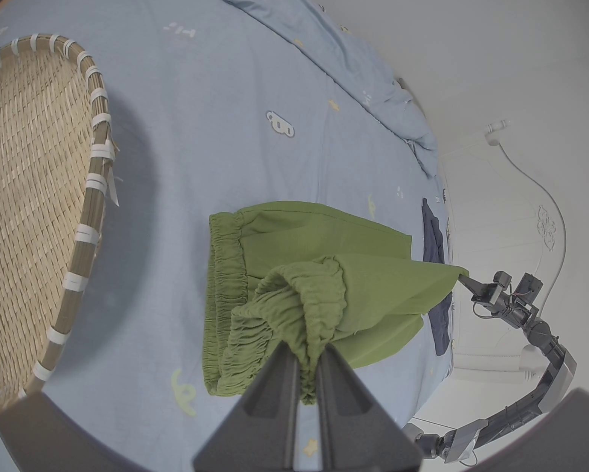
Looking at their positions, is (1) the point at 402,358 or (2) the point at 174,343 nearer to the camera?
(2) the point at 174,343

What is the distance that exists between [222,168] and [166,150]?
0.062 meters

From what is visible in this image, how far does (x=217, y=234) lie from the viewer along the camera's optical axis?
0.177 meters

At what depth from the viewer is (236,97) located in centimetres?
22.9

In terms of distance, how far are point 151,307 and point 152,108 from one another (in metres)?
0.200

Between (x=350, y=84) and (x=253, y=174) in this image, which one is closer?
(x=253, y=174)

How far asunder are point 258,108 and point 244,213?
167 millimetres

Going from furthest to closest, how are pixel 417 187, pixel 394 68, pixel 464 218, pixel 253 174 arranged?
pixel 394 68
pixel 464 218
pixel 417 187
pixel 253 174

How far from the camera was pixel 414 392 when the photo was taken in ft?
1.397

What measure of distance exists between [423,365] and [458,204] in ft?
3.041

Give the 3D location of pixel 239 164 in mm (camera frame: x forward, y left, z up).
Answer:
(219, 65, 84)

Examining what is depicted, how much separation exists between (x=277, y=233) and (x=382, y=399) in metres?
0.426

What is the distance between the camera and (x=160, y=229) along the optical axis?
15.8cm

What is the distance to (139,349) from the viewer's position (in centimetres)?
12.6

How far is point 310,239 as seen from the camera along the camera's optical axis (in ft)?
0.851

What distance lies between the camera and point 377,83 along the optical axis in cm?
47.6

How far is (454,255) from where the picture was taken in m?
0.872

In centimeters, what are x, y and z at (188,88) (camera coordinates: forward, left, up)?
(18.8, 13.1, 18.0)

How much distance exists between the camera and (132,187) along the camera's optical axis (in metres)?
0.146

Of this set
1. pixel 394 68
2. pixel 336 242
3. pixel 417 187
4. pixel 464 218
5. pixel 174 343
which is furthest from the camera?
pixel 394 68

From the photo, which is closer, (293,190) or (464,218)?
(293,190)

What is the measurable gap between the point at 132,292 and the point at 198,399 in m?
0.119

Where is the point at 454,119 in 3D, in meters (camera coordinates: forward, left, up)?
(1.046, -1.180, 0.888)
